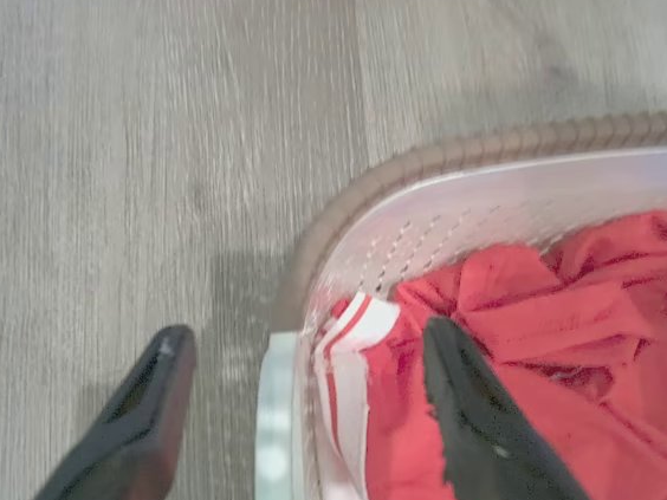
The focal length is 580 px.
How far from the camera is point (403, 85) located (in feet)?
1.18

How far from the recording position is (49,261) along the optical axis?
0.32m

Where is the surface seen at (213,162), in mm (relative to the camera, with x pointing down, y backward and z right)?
(-51, -337, -70)

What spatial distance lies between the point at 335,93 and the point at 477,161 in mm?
176

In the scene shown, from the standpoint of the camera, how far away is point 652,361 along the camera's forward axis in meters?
0.26

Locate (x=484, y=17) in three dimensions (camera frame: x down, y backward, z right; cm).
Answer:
(-14.8, -37.3, 9.6)

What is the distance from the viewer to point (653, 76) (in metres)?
0.38

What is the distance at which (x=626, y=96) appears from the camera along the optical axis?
0.37 m

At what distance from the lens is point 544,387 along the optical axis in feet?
0.85

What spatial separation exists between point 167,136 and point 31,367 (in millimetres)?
148

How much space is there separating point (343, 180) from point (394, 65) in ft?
0.27

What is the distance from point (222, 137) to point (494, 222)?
17.1cm

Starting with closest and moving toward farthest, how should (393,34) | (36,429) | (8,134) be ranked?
1. (36,429)
2. (8,134)
3. (393,34)

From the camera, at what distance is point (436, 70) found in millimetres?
363

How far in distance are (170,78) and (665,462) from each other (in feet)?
1.06

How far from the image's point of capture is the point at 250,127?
34.4 cm

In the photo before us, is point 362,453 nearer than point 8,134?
Yes

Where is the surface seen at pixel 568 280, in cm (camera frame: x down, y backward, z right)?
(1.4, -26.6, 10.7)

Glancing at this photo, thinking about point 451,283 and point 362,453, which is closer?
point 362,453

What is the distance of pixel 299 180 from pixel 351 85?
0.225 feet

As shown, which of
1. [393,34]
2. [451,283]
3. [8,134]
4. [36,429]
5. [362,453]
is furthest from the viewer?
[393,34]

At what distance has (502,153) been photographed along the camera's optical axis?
0.642ft

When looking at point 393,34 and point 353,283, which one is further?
point 393,34
